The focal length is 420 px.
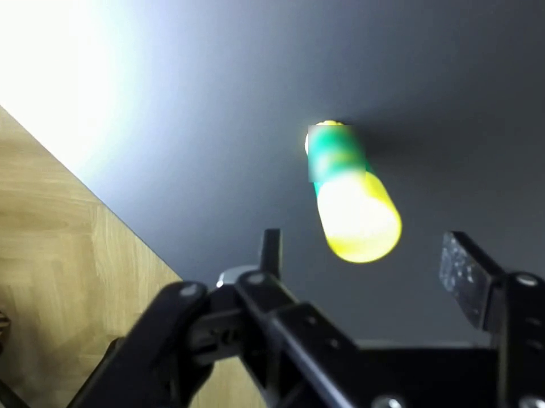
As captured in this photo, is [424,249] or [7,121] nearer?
[424,249]

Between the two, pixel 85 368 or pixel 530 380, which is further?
pixel 85 368

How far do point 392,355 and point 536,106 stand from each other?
23.6 centimetres

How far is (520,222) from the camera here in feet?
0.97

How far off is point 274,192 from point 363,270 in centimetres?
9.4

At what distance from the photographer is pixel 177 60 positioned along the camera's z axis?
9.64 inches

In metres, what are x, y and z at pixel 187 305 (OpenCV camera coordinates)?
(-0.022, 0.026, 0.108)

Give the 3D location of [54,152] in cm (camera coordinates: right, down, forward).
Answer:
(-13.7, -3.3, 26.9)

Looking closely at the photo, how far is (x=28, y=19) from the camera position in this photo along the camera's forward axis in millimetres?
235

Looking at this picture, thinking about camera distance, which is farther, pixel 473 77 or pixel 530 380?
pixel 473 77

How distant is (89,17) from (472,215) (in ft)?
0.90

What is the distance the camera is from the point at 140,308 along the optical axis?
4.021 feet

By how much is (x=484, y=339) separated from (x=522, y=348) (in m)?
0.30

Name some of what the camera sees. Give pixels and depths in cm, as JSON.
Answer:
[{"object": "glue stick", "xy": [360, 215], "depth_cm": 17.4}]

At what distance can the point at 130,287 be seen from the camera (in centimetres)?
119.2

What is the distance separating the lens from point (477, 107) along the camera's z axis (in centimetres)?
25.6

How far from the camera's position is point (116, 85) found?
251mm

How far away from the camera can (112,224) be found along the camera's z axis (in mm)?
1103
